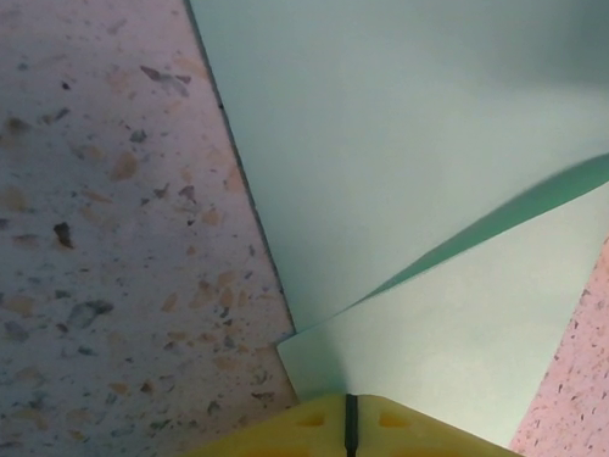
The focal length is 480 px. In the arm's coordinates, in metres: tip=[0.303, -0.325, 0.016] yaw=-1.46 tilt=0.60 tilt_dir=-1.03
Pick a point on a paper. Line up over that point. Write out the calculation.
Paper: pixel (407, 92)
Spot straight below the gripper: (341, 408)
Error right in the picture ≈ 0.013 m
Error up in the picture ≈ 0.062 m
Picture right, in the arm's axes = (cos(yaw), sin(yaw)) = (cos(-1.46), sin(-1.46)) = (0.111, -0.994)
Picture up, in the arm's axes = (-sin(yaw), cos(yaw)) = (0.994, 0.111)
Move = error right × picture right + error up × picture up = 0.013 × (0.111, -0.994) + 0.062 × (0.994, 0.111) = (0.063, -0.006) m
New position = tip + move = (0.303, -0.325) + (0.063, -0.006) = (0.366, -0.331) m
Length of the move = √(0.063² + (-0.006)²) = 0.063 m
Already lined up (within 0.02 m)? 0.063 ≥ 0.02, so no
